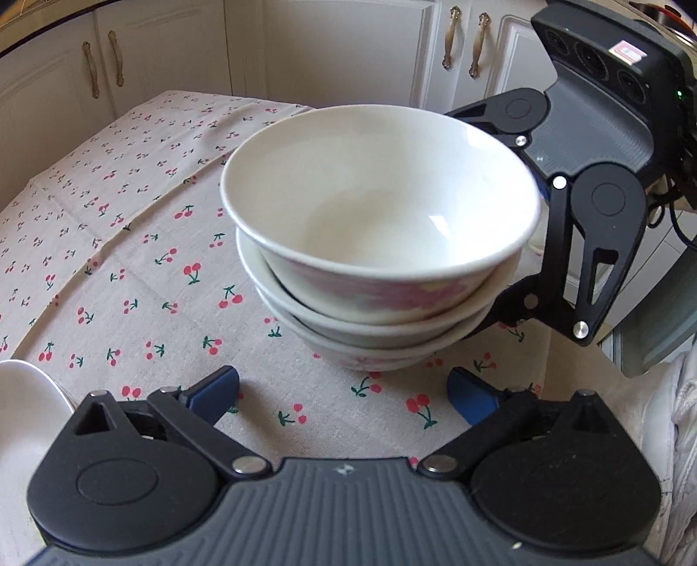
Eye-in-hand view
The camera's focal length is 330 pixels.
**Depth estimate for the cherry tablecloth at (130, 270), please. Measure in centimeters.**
18.5 cm

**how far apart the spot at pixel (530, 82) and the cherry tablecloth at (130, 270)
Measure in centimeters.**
65.8 cm

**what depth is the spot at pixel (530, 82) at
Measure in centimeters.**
43.1 cm

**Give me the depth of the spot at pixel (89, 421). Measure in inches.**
2.5 in

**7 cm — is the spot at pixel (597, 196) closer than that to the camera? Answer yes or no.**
No

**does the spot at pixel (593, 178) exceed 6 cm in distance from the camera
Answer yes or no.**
Yes

